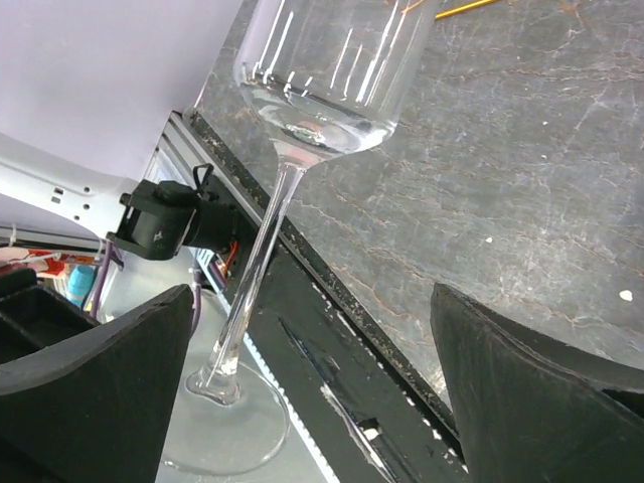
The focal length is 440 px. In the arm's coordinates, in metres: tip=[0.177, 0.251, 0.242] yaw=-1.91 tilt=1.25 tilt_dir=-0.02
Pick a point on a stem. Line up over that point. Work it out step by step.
Stem: pixel (222, 366)
Spot straight below the gripper: (535, 320)
Gap right in the picture: about -0.052 m
Gap up in the picture: about -0.026 m
Picture right, in the arm's axes = (cos(yaw), sin(yaw)) = (cos(-1.91), sin(-1.91)) = (-0.333, -0.943)
Picture up, in the arm's axes = (-sin(yaw), cos(yaw)) = (0.943, -0.333)
Move = gap right * picture right + gap up * picture up = -0.052 * (-0.333, -0.943) + (-0.026) * (0.943, -0.333) = (-0.007, 0.058) m
Target = tip + move = (0.177, 0.251) + (-0.007, 0.058) = (0.170, 0.309) m
Length of the move = sqrt((-0.007)^2 + 0.058^2) = 0.058 m
Lined up to begin with (within 0.02 m)? 0.058 >= 0.02, so no
